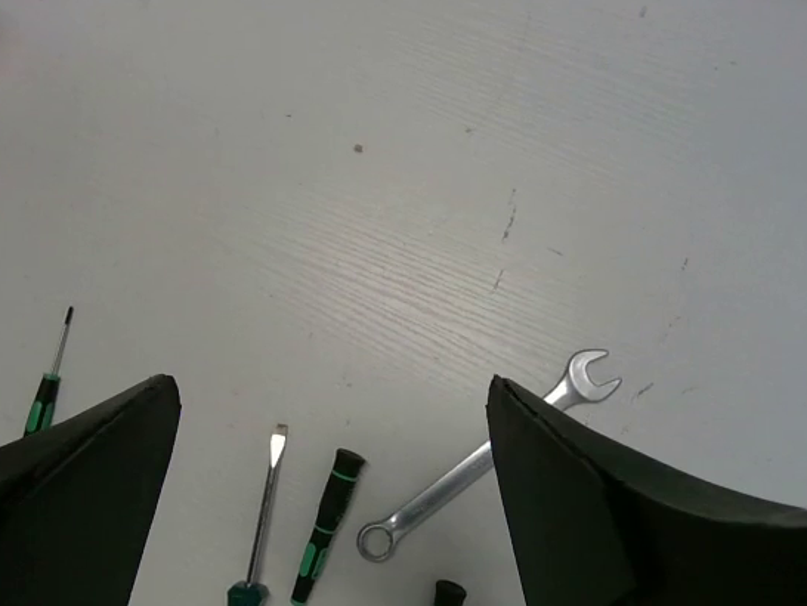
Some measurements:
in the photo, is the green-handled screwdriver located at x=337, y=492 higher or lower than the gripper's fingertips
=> lower
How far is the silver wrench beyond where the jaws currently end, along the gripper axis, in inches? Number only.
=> 4.2
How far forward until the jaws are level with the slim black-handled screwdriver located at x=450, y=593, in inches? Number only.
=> 0.4
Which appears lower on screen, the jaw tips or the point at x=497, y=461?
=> the point at x=497, y=461
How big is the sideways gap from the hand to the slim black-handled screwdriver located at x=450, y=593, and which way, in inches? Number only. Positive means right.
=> 2.4
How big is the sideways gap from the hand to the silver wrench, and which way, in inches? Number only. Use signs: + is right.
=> 5.3
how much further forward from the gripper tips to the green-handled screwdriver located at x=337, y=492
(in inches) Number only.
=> 2.4
